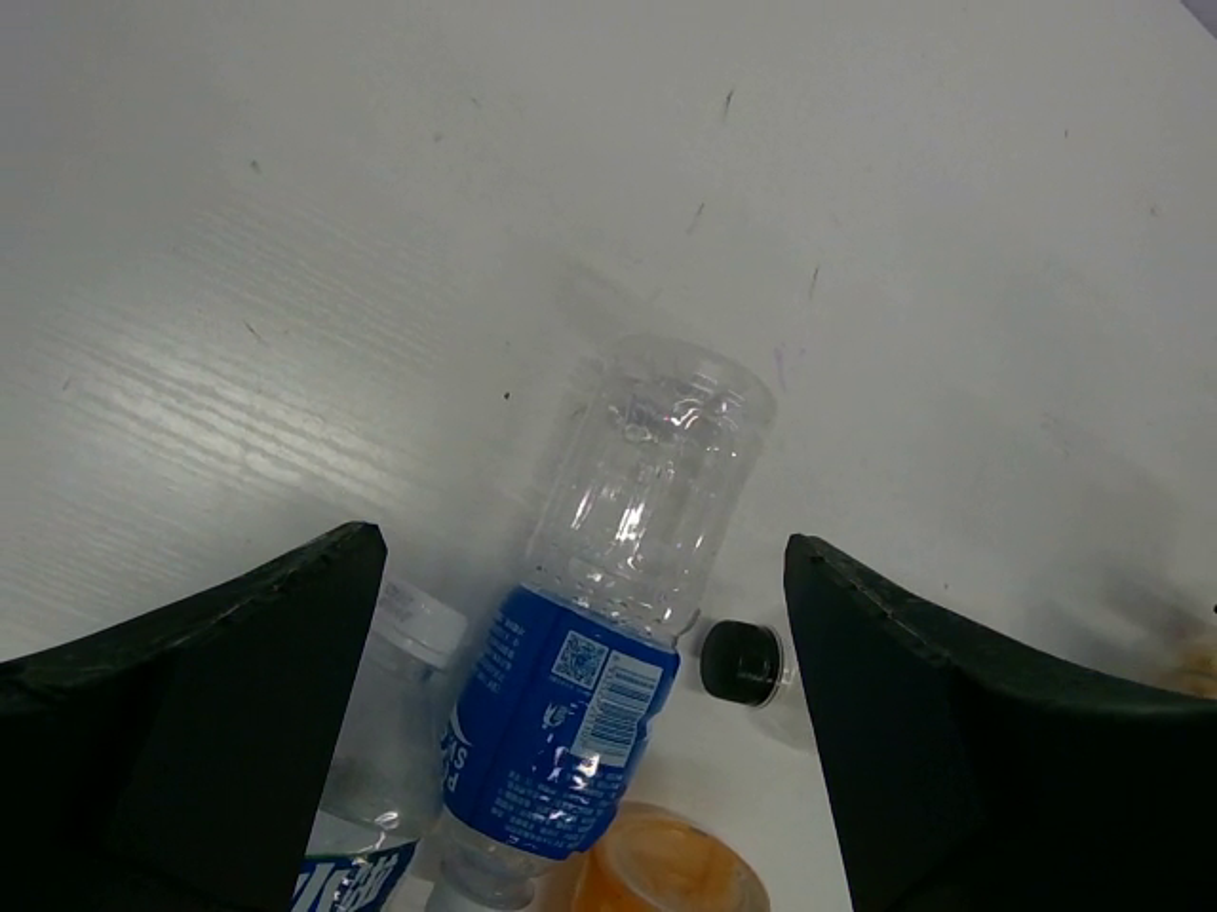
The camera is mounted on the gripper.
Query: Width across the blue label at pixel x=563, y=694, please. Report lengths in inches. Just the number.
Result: 2.3
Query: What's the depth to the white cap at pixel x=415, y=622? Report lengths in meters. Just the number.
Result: 0.217
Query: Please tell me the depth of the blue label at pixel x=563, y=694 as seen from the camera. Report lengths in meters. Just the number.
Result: 0.219
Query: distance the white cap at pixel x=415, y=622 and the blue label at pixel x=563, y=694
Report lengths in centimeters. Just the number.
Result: 4.8
